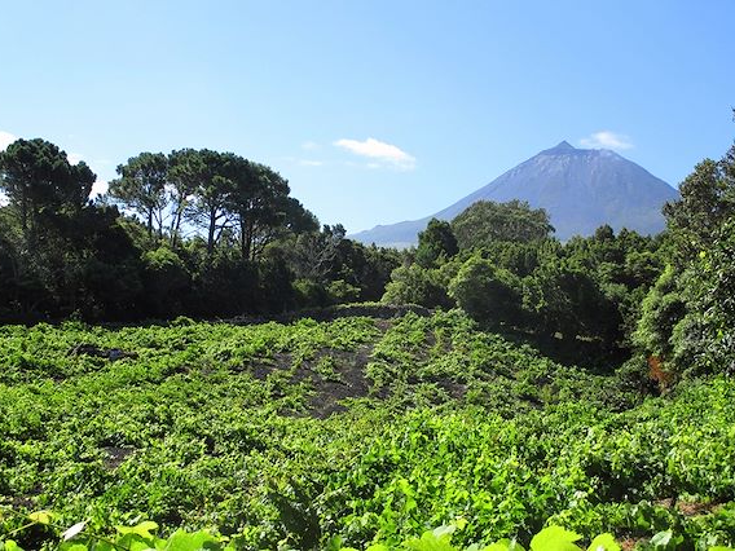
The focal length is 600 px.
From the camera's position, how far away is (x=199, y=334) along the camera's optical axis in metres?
20.1

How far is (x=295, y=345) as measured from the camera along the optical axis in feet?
63.4

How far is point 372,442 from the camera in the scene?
6.55 m

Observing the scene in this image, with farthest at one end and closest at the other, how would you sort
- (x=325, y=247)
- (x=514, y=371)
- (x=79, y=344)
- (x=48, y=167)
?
(x=325, y=247) → (x=48, y=167) → (x=514, y=371) → (x=79, y=344)

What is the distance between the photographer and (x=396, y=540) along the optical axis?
2993mm

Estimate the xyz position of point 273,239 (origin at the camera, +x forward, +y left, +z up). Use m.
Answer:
(37.13, 5.83, 2.21)

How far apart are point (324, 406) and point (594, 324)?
1343cm

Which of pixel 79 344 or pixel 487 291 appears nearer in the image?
pixel 79 344

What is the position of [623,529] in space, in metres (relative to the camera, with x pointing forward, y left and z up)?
(3.39, -1.46, -1.45)

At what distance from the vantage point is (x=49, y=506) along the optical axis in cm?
638

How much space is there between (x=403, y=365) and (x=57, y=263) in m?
14.7

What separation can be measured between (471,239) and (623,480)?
147 feet

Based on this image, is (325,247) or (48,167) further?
(325,247)

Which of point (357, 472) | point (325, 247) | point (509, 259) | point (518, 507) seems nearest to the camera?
point (518, 507)

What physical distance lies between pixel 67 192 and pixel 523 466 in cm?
2384

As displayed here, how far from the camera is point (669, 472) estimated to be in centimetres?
424

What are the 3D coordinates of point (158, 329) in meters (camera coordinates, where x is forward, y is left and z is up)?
(20.45, 7.14, -1.84)

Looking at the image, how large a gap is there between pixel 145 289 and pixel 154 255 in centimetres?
168

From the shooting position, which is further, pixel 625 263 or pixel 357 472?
pixel 625 263

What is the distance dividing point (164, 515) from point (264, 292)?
2400cm

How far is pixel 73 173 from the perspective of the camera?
23.7 meters

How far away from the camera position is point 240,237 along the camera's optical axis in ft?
116

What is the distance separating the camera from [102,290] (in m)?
23.4
